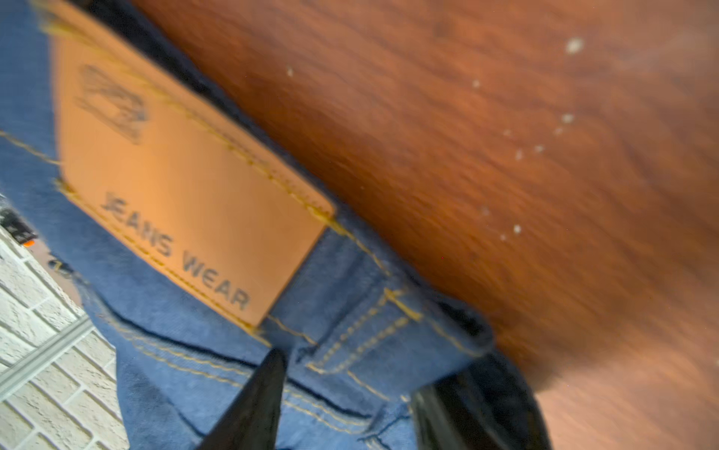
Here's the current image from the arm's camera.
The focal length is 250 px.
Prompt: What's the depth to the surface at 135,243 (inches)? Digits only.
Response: 2.9

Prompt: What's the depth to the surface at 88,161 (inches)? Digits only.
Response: 2.7

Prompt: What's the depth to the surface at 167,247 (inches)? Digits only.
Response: 2.8

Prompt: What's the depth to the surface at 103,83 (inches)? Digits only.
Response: 2.3

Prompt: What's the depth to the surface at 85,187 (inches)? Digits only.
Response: 2.9

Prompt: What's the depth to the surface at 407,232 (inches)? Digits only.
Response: 2.6

